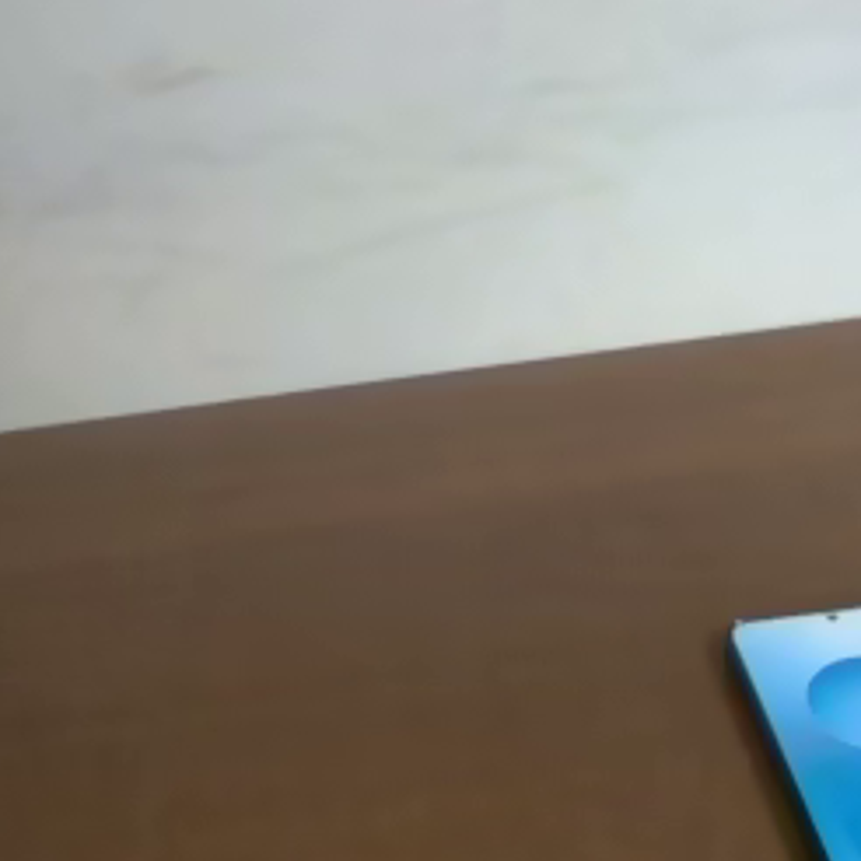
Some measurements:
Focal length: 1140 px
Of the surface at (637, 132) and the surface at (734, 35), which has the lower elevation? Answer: the surface at (637, 132)
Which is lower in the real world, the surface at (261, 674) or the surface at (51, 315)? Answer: the surface at (261, 674)
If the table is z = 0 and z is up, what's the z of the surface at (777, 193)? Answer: roughly 7.7 centimetres
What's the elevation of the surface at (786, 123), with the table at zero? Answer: roughly 11.3 centimetres
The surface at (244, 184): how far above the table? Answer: roughly 11.5 centimetres
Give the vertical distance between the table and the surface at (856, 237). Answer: roughly 4.7 centimetres
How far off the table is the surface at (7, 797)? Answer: roughly 0.0 centimetres
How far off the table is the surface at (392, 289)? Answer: roughly 5.1 centimetres
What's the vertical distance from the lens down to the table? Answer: roughly 25.2 centimetres
